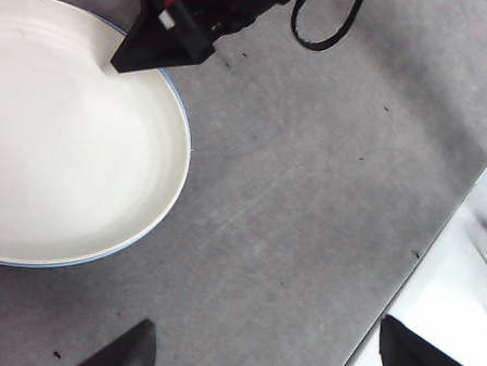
Input: how much do we shift the wrist sideways to center the fingers on the white floor strip at pixel <457, 312>
In mm, please.
Output: Right: 175mm.
Input: Relative to the gripper, how far over to the left or right is the white plate at pixel <35, 127> in mm?
Output: Left: 153mm.
Input: Need depth of the white floor strip at pixel <457, 312> from the camera. In mm, please.
Output: Approx. 463mm.
Input: Teleop check — nudging the hand 100mm forward, would it still be short of the white plate at pixel <35, 127>?
Output: Yes.
